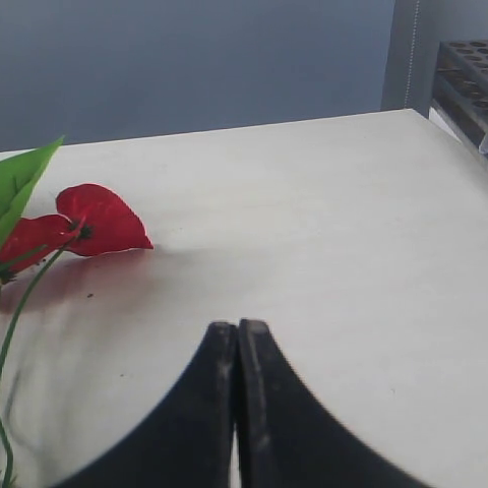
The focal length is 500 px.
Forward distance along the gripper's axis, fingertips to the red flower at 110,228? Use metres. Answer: 0.289 m
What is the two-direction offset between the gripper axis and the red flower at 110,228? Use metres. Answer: 0.105 m left; 0.077 m down
